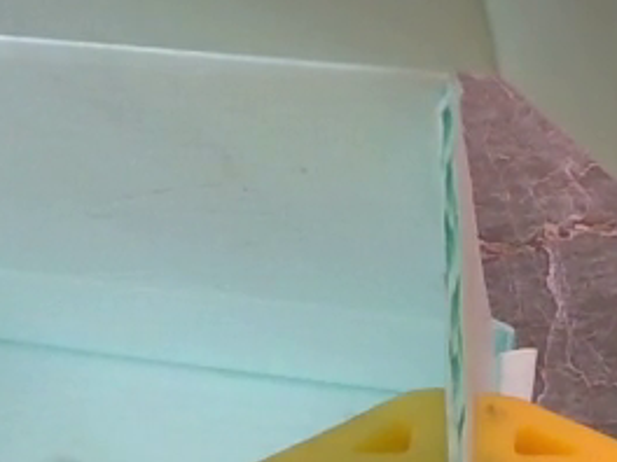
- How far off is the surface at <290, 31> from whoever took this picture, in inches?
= 3.4
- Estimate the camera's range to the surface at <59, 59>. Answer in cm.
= 10.3
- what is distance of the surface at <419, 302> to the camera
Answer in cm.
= 14.5
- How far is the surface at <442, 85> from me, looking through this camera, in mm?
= 91
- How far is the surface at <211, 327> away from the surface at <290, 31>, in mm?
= 97
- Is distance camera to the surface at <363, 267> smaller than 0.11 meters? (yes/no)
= No.
